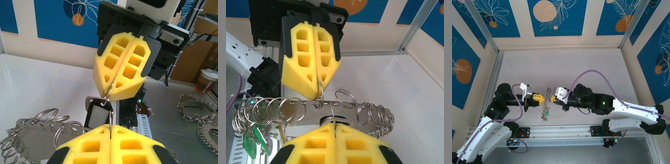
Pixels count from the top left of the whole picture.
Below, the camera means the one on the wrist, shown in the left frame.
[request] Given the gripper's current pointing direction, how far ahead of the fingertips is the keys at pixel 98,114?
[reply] 3.1 centimetres ahead.
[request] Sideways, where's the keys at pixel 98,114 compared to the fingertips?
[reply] From here, 1.1 centimetres to the left.
